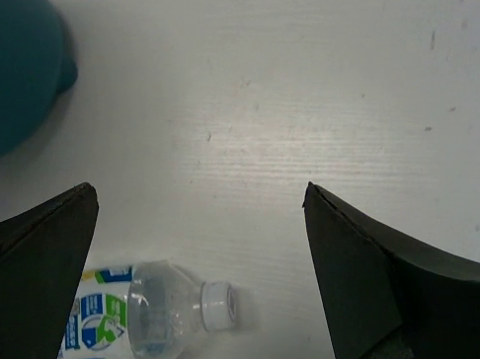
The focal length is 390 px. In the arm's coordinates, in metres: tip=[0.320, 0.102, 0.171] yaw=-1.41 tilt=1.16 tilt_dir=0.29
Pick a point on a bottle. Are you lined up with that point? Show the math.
Bottle: at (138, 315)
Spot straight below the gripper: (264, 222)
Offset right in the picture ≈ -0.072 m
Offset up in the picture ≈ -0.061 m
Picture right, in the arm's axes = (cos(yaw), sin(yaw)) = (cos(-1.41), sin(-1.41)) = (0.160, -0.987)
Picture up, in the arm's axes = (-sin(yaw), cos(yaw)) = (0.987, 0.160)
Move = offset right · picture right + offset up · picture up = -0.072 · (0.160, -0.987) + (-0.061) · (0.987, 0.160) = (-0.072, 0.061) m
New position = tip + move = (0.320, 0.102) + (-0.072, 0.061) = (0.248, 0.163) m
Length of the move = √((-0.072)² + 0.061²) = 0.094 m
Lined up (within 0.02 m)? 0.094 ≥ 0.02, so no
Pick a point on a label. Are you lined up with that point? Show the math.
Label: at (96, 341)
Spot straight below the gripper: (264, 222)
Offset right in the picture ≈ -0.100 m
Offset up in the picture ≈ -0.079 m
Picture right, in the arm's axes = (cos(yaw), sin(yaw)) = (cos(-1.41), sin(-1.41)) = (0.160, -0.987)
Picture up, in the arm's axes = (-sin(yaw), cos(yaw)) = (0.987, 0.160)
Move = offset right · picture right + offset up · picture up = -0.100 · (0.160, -0.987) + (-0.079) · (0.987, 0.160) = (-0.094, 0.086) m
New position = tip + move = (0.320, 0.102) + (-0.094, 0.086) = (0.226, 0.188) m
Length of the move = √((-0.094)² + 0.086²) = 0.127 m
Lined up (within 0.02 m)? 0.127 ≥ 0.02, so no
